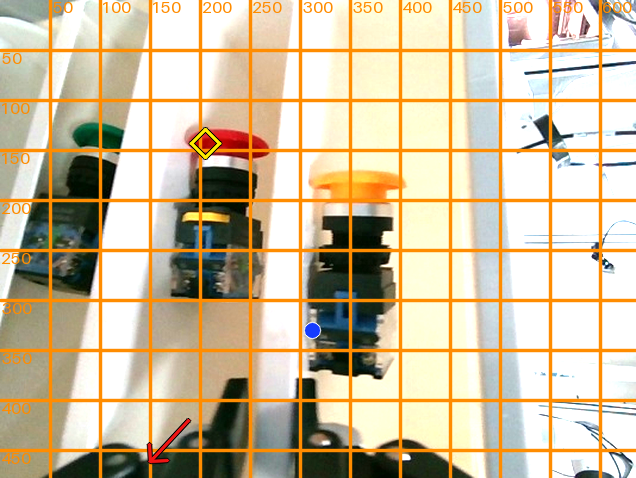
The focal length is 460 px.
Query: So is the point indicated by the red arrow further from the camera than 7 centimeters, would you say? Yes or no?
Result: Yes
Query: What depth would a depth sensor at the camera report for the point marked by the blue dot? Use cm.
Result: 17.3 centimeters
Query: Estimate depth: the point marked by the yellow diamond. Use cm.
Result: 20.3 centimeters
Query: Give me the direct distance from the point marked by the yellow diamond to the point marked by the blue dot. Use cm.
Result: 9.5 centimeters
